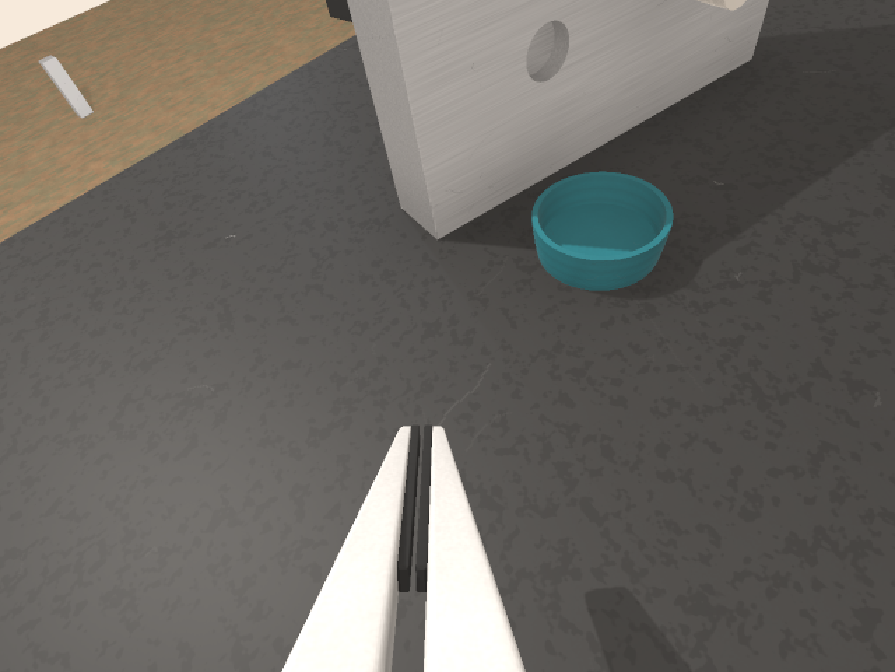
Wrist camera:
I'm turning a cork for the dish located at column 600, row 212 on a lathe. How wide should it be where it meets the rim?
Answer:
5.0 centimetres
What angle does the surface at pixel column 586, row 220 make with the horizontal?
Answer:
0 deg
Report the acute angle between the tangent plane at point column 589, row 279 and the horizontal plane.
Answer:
82 deg
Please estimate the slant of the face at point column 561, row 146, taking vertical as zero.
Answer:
0 deg
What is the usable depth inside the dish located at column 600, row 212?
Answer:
1.4 centimetres
